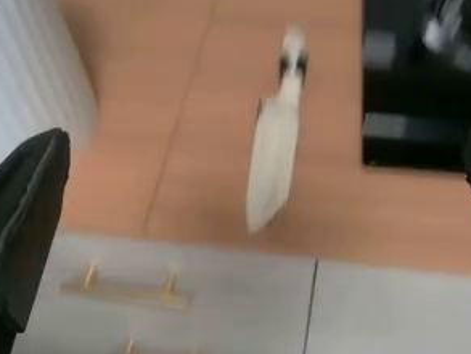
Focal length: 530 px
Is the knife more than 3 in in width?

nope

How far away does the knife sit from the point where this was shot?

18.6 in

